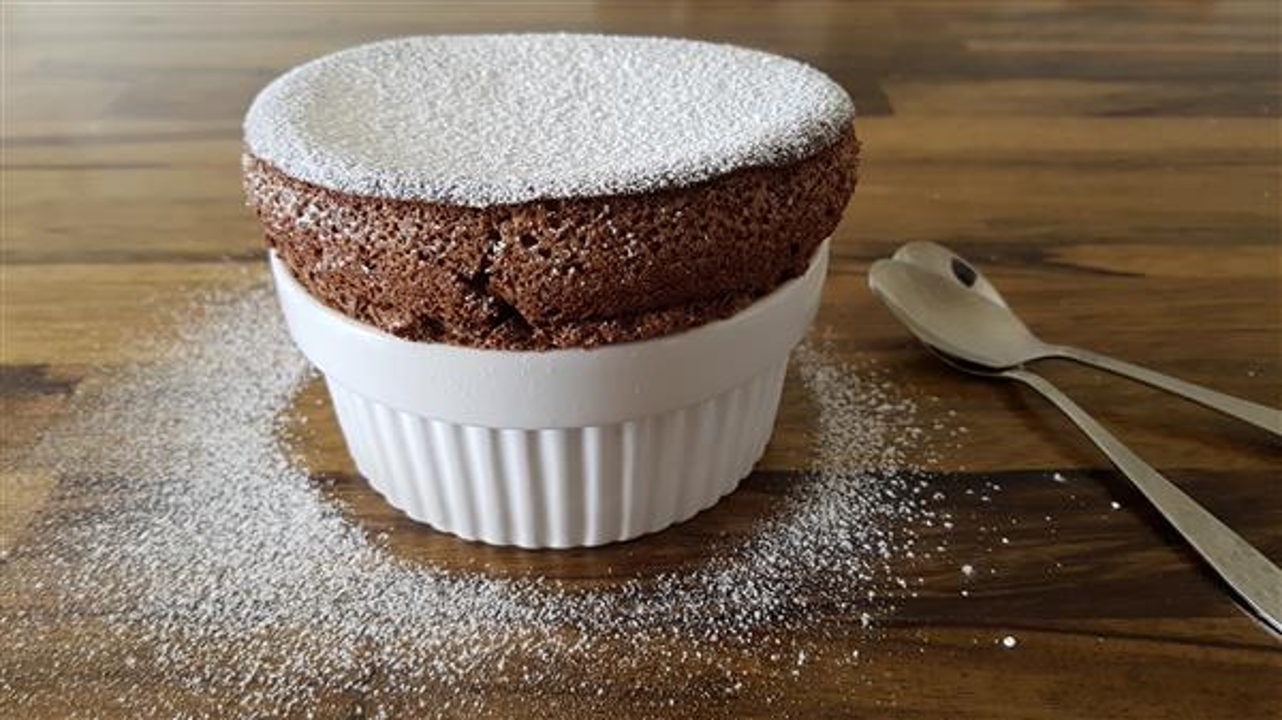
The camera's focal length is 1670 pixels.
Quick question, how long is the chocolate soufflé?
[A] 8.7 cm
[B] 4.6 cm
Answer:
[A]
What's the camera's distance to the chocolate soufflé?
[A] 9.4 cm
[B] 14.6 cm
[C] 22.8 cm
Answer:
[C]
